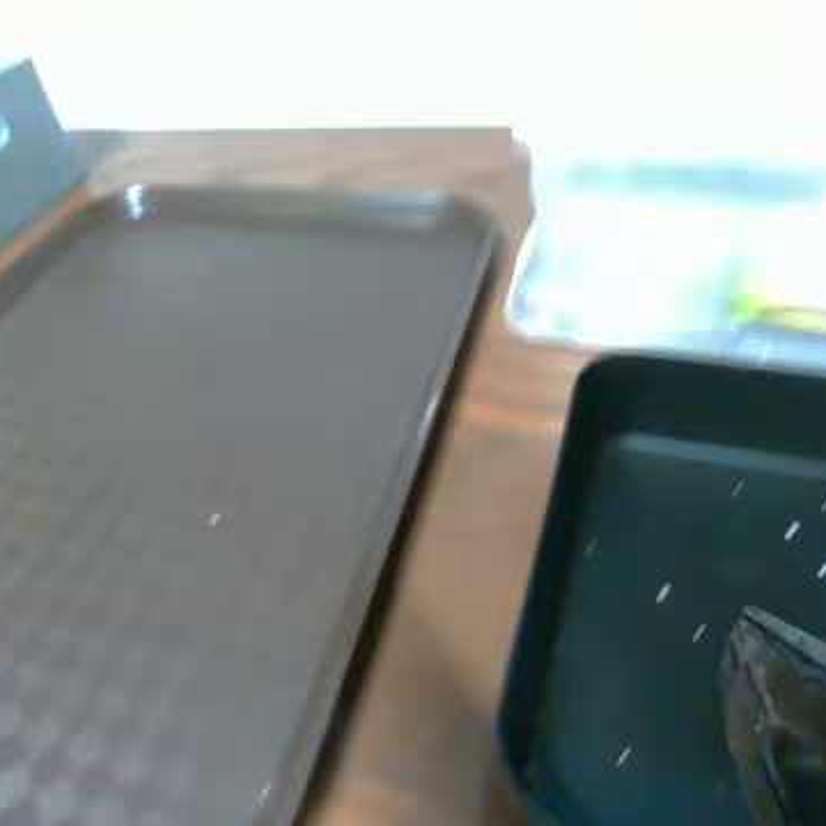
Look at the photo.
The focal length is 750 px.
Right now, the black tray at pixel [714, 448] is twenty-five centimetres from the gripper tips.
